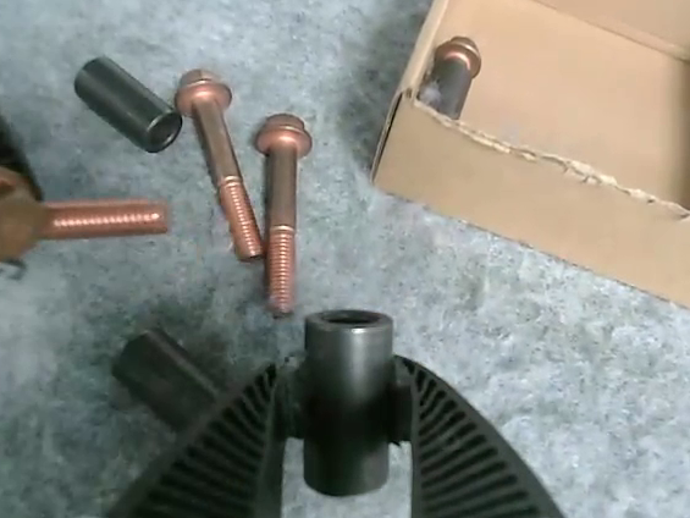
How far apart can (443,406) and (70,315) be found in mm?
118

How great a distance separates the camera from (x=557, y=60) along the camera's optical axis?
0.263m

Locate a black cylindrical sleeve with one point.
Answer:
(347, 404)

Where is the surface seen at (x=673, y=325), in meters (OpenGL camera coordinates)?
(0.123, -0.025, -0.201)

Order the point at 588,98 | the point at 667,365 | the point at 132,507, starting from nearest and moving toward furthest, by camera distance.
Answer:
1. the point at 132,507
2. the point at 667,365
3. the point at 588,98

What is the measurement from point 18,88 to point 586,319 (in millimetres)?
218

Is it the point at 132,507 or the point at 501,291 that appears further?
the point at 501,291

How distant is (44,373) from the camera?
159 millimetres

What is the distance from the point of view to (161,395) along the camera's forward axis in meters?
0.151

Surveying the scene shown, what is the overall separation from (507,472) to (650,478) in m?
0.117

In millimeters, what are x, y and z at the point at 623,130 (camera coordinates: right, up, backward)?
(128, 59, -248)

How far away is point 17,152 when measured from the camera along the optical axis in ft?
0.434

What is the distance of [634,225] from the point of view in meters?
0.177

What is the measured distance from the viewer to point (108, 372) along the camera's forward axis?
161 mm

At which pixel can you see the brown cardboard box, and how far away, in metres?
[546, 220], 0.190 metres

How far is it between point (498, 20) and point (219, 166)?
0.165 metres

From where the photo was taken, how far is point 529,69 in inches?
10.07

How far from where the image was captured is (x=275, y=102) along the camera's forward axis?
0.220 m

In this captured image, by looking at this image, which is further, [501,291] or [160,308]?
[501,291]
